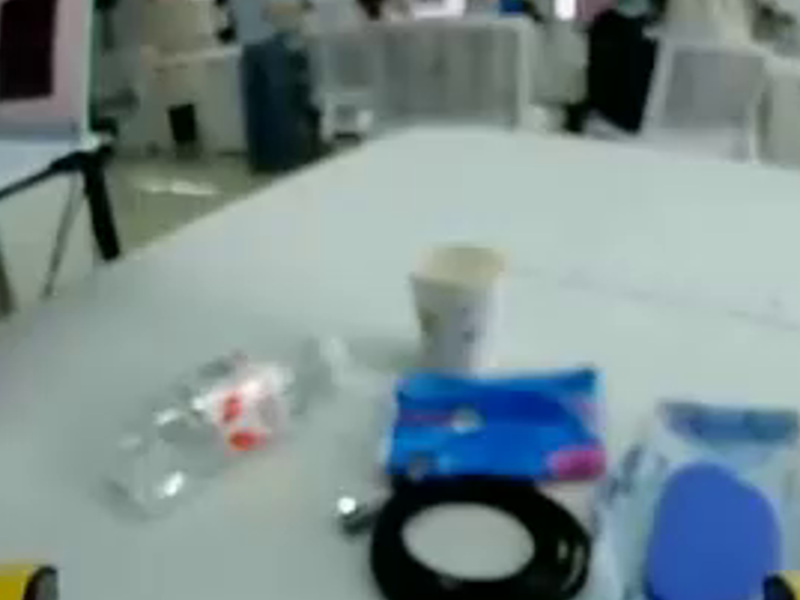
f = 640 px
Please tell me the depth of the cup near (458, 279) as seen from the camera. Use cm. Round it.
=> around 46 centimeters
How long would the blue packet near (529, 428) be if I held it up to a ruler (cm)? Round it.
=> around 13 centimeters
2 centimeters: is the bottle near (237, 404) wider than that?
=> yes
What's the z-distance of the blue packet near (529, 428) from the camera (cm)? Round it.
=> around 38 centimeters
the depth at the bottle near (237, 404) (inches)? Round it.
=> around 15 inches
